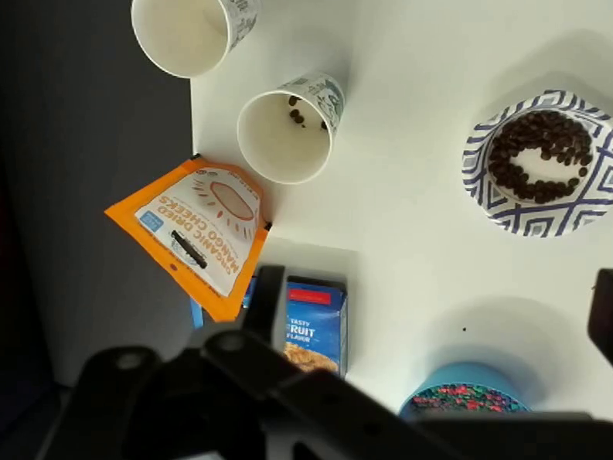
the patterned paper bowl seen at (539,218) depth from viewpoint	568 mm
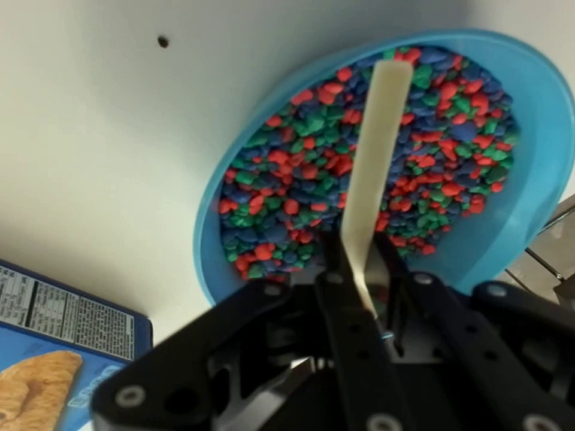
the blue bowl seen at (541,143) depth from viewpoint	204 mm
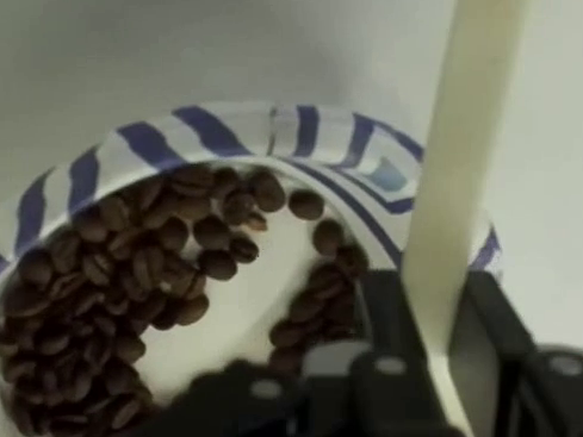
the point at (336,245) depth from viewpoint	231 mm
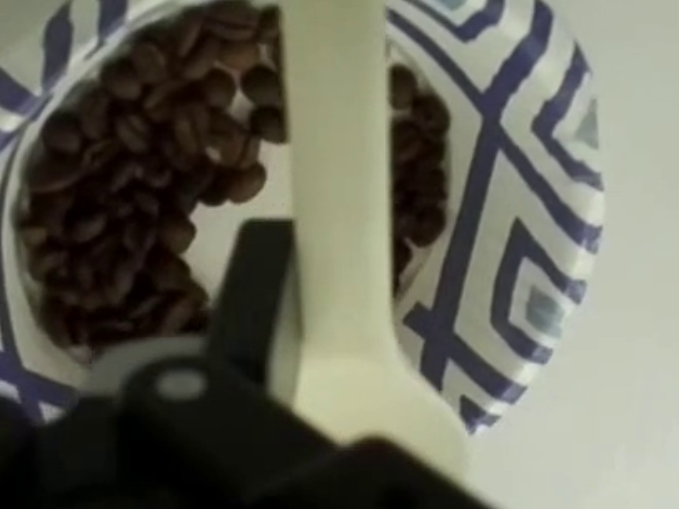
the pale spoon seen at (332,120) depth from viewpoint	149 mm
